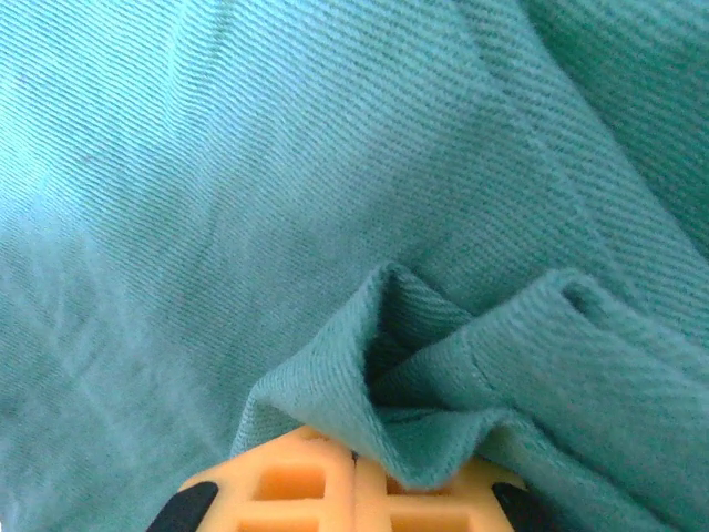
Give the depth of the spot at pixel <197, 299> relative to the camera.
11.5 cm
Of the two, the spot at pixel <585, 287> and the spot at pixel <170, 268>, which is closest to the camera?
the spot at pixel <585, 287>
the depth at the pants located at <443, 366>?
7.3 cm
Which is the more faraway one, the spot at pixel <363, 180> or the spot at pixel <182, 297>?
the spot at pixel <182, 297>
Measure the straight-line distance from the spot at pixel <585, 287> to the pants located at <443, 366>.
2.5 cm
